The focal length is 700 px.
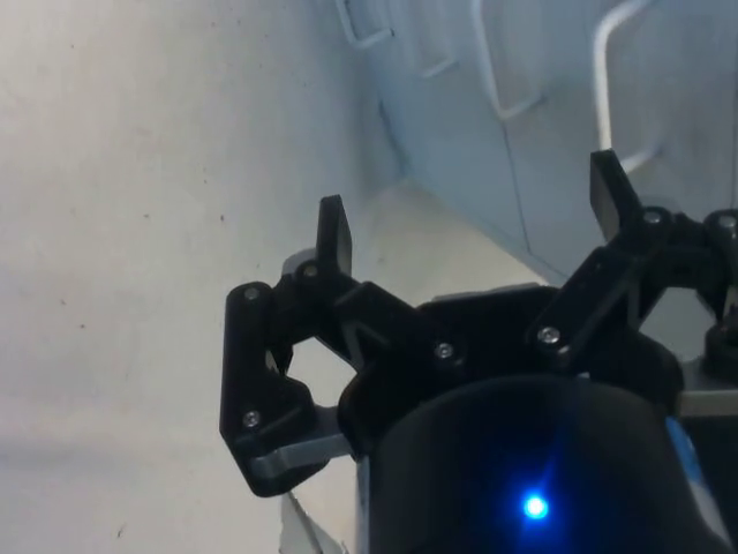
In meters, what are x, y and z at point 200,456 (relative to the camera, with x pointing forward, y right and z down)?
(0.647, -0.157, 0.153)

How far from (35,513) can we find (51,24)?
396mm

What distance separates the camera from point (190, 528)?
2.254ft

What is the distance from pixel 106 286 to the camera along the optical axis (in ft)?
1.713

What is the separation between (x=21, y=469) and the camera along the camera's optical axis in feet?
1.857

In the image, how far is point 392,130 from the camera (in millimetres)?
563

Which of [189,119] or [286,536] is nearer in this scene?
[189,119]

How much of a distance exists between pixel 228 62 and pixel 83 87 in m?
0.095

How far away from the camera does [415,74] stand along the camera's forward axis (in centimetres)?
43.4

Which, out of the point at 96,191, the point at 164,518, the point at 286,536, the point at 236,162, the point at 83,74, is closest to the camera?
the point at 83,74

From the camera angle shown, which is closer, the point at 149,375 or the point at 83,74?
the point at 83,74

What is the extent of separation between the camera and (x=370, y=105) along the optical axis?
54.4 centimetres

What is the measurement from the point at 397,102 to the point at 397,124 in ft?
0.116

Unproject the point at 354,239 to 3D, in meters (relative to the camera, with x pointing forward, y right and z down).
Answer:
(0.602, -0.014, -0.043)

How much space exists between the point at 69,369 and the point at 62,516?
0.153 metres

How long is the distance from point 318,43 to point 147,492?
41.8cm

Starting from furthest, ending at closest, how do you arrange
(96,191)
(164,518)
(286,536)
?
(286,536) → (164,518) → (96,191)

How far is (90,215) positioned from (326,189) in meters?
0.178

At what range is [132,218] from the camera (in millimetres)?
505

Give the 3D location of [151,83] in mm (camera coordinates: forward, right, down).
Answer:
(465, -144, -135)

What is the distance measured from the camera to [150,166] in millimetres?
492

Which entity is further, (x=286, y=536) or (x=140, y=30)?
(x=286, y=536)

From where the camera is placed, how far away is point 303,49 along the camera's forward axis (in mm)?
498
